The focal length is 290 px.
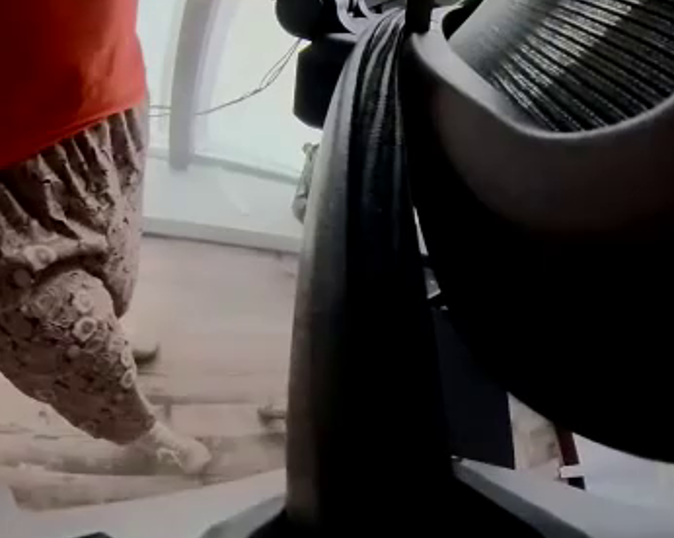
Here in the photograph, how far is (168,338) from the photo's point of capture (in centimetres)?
91.8

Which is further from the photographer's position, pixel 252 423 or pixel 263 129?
pixel 263 129

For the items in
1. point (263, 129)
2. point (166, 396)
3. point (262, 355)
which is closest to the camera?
point (166, 396)

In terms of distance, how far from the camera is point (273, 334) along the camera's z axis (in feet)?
3.507

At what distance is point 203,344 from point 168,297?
207 millimetres

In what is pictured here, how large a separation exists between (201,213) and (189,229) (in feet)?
0.236

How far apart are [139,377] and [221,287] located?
41.2cm

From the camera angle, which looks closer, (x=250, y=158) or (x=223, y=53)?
(x=223, y=53)

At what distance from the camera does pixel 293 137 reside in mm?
1257

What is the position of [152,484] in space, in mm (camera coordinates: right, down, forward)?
(-550, 572, 667)

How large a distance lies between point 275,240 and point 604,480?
6.774 feet

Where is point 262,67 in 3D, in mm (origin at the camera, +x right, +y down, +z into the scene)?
(-297, -733, 1005)

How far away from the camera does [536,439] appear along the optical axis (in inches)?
48.83

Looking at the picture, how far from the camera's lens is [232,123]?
1162mm

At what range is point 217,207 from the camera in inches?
45.66

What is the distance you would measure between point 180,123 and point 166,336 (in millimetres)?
747

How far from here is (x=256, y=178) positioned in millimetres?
1328

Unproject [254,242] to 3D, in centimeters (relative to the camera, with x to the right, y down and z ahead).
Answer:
(-33.4, -10.8, 121.2)

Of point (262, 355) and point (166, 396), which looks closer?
point (166, 396)

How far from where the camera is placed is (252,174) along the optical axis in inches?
52.22

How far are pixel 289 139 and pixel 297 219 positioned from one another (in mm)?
351

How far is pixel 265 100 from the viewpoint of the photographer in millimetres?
1109

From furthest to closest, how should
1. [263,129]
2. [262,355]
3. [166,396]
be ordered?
[263,129] > [262,355] > [166,396]
